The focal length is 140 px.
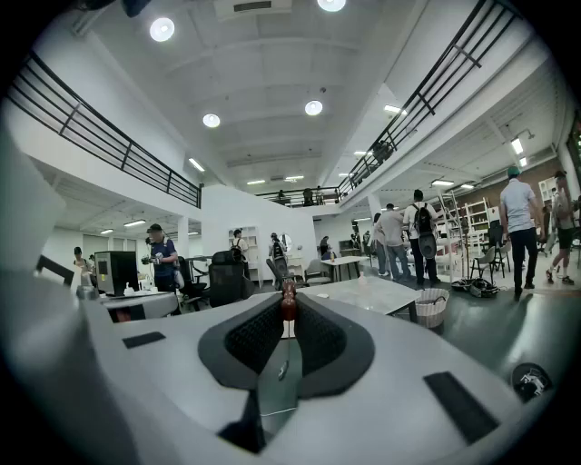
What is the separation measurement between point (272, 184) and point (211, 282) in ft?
23.077

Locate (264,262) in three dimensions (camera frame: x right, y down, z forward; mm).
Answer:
(-778, 971, 3954)

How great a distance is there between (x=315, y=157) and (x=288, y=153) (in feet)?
4.660

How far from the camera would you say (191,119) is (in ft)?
10.211

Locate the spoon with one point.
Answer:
(288,308)

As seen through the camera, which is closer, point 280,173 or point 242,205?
point 242,205

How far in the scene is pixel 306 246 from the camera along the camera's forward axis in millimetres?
4088

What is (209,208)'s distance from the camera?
413.4 cm

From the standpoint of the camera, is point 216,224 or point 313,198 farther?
point 313,198

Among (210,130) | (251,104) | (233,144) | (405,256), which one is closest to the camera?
(405,256)

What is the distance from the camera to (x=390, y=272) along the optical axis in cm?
282.6

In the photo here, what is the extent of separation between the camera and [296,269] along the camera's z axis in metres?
3.863

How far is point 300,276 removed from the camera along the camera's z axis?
3816 millimetres

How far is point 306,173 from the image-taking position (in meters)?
7.609

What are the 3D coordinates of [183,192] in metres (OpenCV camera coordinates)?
(-3.413, -1.216, 3.637)

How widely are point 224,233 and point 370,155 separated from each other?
16.372 ft

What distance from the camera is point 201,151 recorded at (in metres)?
4.460

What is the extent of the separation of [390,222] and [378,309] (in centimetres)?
257.3
